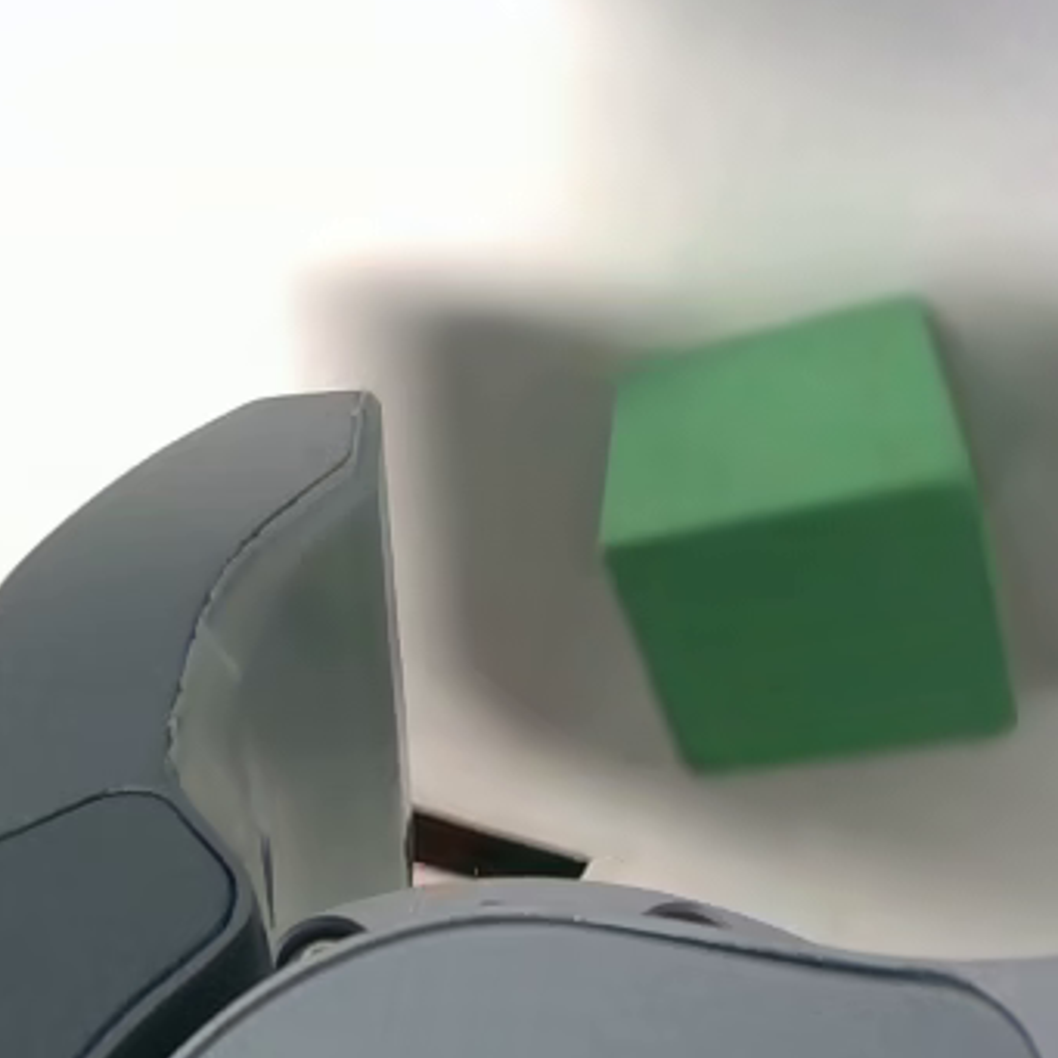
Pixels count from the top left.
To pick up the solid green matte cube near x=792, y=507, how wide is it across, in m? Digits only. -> 0.039
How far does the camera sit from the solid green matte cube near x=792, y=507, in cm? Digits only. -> 13.0
